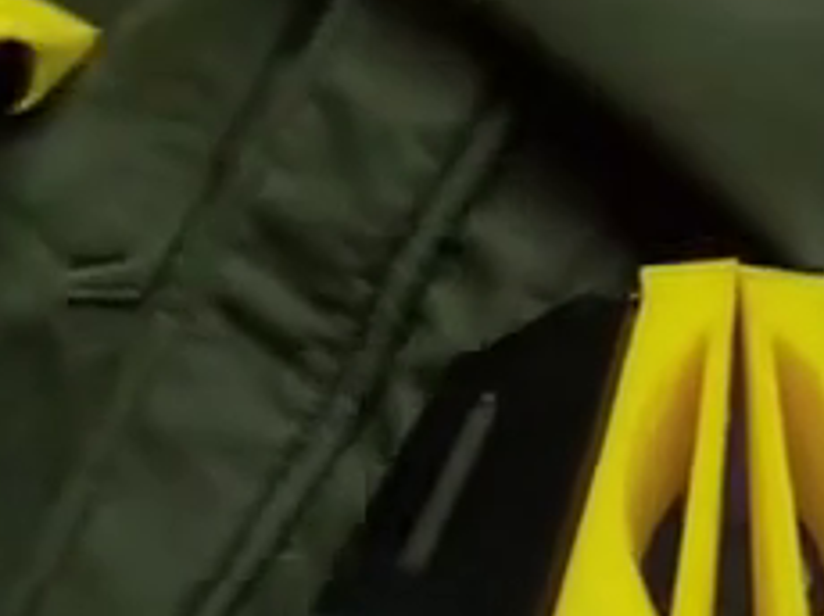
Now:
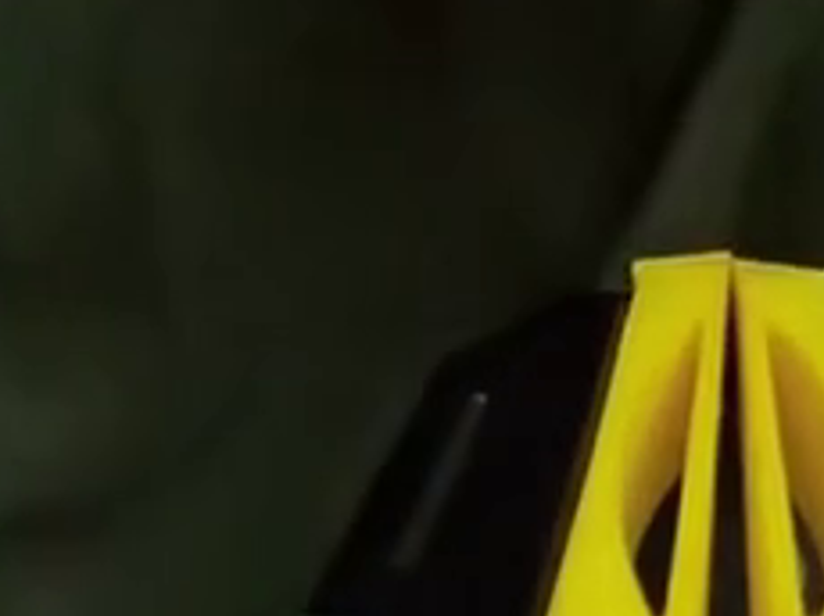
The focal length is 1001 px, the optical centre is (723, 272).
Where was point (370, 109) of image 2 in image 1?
out of view
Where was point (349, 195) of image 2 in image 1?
out of view
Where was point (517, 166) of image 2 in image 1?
[7, 581]
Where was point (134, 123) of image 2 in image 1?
out of view
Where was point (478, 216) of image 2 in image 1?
out of view
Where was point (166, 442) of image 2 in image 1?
out of view
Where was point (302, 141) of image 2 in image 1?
out of view
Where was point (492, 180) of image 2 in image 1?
out of view
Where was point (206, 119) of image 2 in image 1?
out of view
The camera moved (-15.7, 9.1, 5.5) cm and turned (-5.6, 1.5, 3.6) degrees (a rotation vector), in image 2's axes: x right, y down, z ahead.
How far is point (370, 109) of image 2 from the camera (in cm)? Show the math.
In image 1: out of view, so can't triangulate
Estimated depth ≈ 17.2 cm
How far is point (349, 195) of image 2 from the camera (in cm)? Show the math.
In image 1: out of view, so can't triangulate
Estimated depth ≈ 17.3 cm
